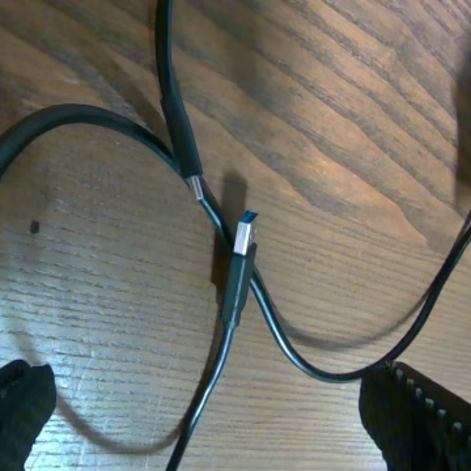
- left or right the black USB plug at (241, 267): Right.
- axial distance tip to the black USB plug at (241, 267): 7cm.
